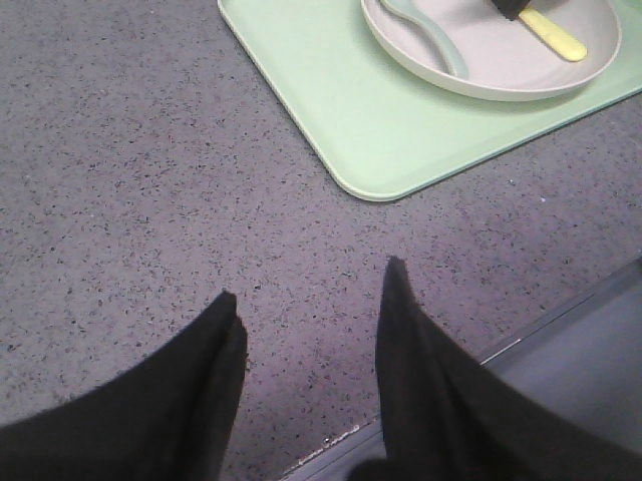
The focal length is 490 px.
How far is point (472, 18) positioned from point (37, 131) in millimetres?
377

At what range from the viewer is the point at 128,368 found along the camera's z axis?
0.269m

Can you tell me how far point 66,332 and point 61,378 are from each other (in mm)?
26

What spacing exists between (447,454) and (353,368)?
0.672 ft

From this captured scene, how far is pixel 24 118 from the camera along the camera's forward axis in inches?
14.20

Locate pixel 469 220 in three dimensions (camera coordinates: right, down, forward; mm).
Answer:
(102, 2, 339)

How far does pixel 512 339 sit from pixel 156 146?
269 mm

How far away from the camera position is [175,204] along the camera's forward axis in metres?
0.330

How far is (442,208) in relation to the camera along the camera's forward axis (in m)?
0.343

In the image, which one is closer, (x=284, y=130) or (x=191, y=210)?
(x=191, y=210)

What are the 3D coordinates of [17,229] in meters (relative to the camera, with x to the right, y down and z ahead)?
(-0.191, 0.007, 0.311)

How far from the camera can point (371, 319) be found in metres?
0.295

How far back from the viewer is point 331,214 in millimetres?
334

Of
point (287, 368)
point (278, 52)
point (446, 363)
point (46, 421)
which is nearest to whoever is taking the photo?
point (46, 421)

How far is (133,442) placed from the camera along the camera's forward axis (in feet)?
0.209

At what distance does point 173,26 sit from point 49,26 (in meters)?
0.101

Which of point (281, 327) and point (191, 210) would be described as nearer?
point (281, 327)

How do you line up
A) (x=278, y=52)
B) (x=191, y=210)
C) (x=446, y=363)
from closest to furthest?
(x=446, y=363) < (x=191, y=210) < (x=278, y=52)

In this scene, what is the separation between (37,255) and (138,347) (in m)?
0.091

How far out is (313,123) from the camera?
1.230ft

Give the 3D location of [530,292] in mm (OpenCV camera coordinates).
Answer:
(132, 47, 313)

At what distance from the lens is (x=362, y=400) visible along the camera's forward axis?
269 millimetres

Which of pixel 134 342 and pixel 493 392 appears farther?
pixel 134 342
